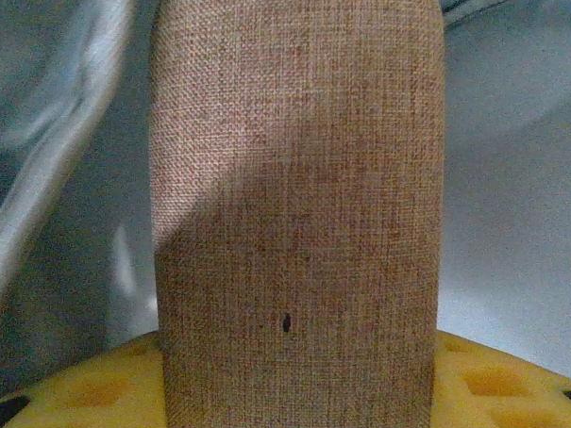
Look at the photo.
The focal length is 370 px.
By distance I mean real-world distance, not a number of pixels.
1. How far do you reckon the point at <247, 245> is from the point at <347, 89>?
3.3 cm
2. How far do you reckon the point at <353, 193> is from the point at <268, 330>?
2.9 cm
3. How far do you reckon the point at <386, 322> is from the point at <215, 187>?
4.0 cm
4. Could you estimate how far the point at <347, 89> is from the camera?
6.5 cm
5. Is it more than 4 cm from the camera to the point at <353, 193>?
Yes
